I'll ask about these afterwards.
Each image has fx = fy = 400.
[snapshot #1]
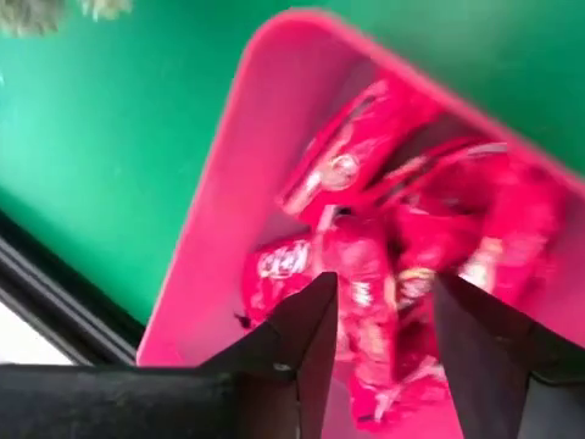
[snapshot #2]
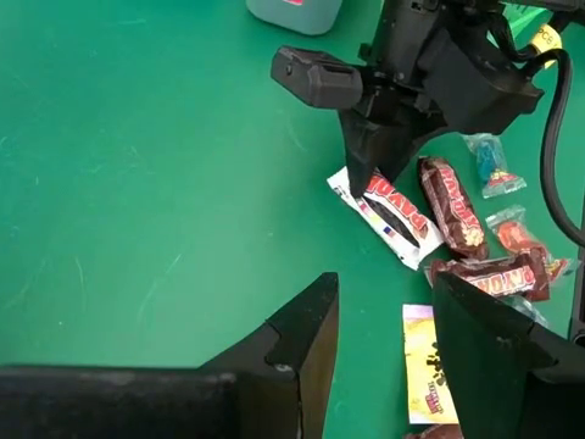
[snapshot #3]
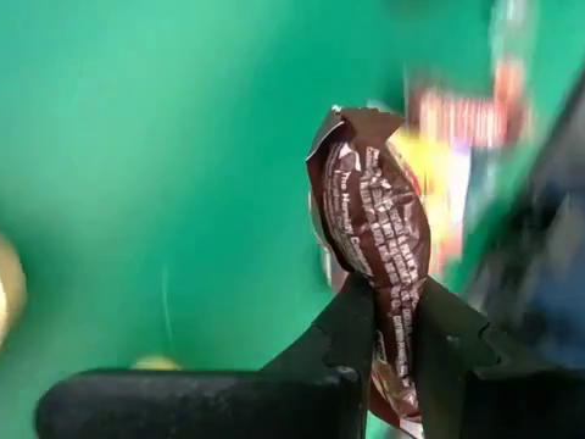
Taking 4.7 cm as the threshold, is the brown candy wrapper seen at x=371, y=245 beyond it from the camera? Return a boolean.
true
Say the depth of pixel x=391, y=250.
roughly 8.3 cm
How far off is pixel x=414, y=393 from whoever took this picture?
roughly 8.6 cm
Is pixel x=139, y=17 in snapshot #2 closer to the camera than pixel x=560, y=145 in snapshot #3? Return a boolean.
false
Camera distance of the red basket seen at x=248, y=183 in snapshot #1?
roughly 15.6 cm
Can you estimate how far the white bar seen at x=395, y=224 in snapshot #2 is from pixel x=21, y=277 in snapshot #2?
roughly 25.6 cm
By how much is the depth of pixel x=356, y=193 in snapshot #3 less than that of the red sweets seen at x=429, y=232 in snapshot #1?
4.7 cm
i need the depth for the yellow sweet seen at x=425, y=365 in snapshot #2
roughly 25.7 cm
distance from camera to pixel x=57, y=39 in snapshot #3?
roughly 21.1 cm
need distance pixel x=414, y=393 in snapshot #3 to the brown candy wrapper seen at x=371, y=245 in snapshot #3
roughly 3.5 cm
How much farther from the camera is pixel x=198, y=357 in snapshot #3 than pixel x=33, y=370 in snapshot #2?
19.2 cm
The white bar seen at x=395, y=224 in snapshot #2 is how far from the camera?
roughly 29.5 cm
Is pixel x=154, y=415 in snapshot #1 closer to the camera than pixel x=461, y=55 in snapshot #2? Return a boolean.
true
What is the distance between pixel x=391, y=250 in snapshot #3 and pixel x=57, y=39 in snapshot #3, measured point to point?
roughly 21.2 cm
